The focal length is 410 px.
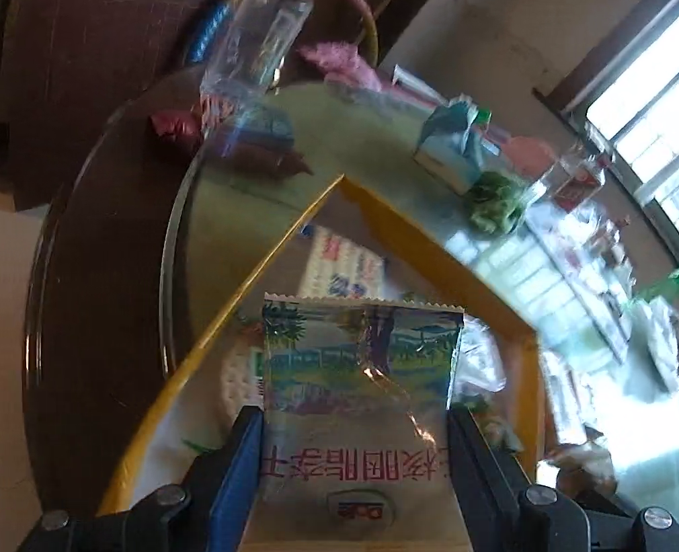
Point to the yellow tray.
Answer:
[253, 284]

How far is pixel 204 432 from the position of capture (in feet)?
0.580

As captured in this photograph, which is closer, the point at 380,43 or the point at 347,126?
the point at 347,126

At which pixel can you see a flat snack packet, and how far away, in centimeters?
[361,405], 11.3 centimeters

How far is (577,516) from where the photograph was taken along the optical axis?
2.39 inches

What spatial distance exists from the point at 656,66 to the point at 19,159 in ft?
7.733

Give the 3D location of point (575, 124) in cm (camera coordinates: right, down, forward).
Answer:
(98.2, -65.9, 146.5)

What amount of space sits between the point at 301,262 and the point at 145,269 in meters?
0.108

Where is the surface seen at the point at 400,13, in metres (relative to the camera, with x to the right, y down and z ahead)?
(0.257, -1.184, 1.582)

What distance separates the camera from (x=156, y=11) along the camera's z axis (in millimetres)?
917

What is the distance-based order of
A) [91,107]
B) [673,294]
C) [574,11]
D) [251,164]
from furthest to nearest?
[574,11], [91,107], [673,294], [251,164]

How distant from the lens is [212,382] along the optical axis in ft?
0.630

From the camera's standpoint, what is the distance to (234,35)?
381 millimetres

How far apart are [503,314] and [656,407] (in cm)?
51.9

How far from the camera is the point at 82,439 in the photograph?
0.590ft

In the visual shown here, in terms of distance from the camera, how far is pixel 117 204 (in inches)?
10.95

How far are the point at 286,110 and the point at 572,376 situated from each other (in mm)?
426

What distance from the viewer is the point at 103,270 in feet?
0.798

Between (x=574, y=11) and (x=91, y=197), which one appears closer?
(x=91, y=197)
